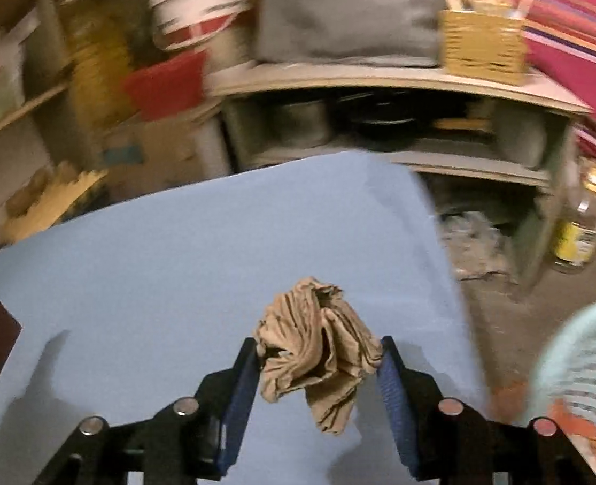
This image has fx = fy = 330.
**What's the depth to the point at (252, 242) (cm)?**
Looks like 31.5 cm.

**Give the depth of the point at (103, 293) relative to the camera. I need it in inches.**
Around 11.8 in.

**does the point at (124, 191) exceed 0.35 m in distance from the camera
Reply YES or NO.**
YES.

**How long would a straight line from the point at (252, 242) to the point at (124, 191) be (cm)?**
Best guess: 64.2 cm.

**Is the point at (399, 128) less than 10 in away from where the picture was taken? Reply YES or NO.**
NO.

